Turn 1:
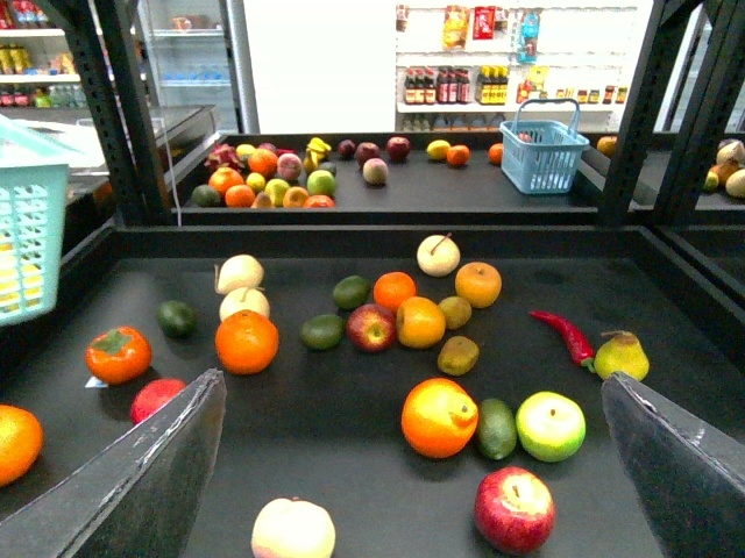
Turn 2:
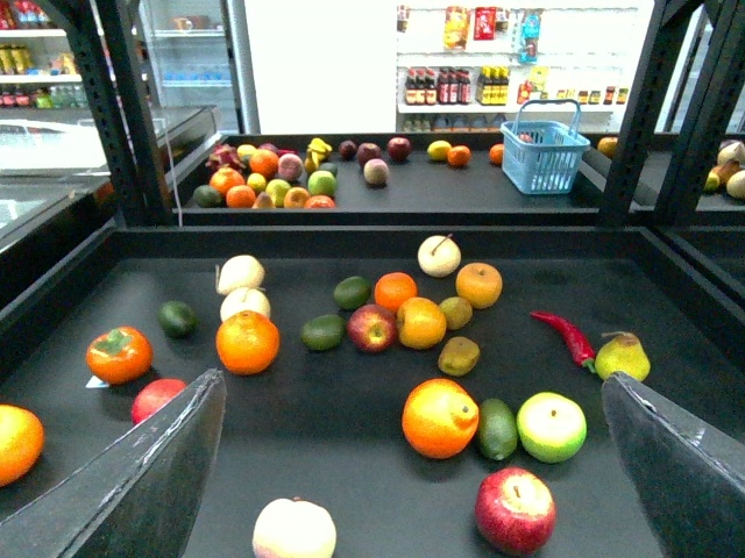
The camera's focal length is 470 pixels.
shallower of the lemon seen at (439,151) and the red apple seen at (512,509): red apple
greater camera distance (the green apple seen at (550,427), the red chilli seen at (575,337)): red chilli
